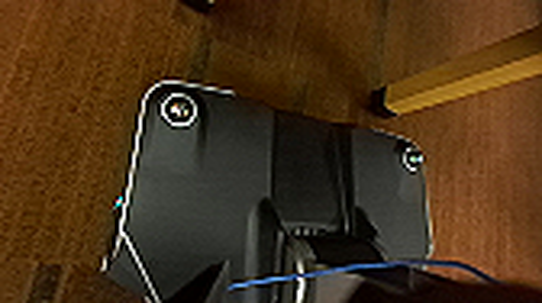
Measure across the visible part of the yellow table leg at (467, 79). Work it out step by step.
Real size ≈ 10.0 cm
Opposite edges: (460, 60), (473, 92)
Size in pixels = √((473 - 460)² + (92 - 60)²) = 35 px
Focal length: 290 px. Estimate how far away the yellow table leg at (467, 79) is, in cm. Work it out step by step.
Distance = focal length · real size / size in pixels = 290 · 10.0 / 35 = 82.9 cm
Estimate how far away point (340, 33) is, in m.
1.050
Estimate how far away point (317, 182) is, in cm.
60.9
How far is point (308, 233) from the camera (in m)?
0.563
